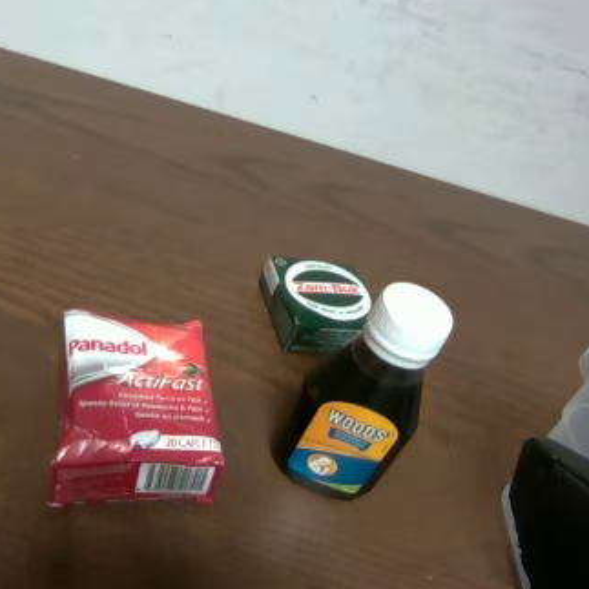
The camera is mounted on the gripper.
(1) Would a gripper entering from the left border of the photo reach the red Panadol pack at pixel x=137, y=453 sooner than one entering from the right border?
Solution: yes
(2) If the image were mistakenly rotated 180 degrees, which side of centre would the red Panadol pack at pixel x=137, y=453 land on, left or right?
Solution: right
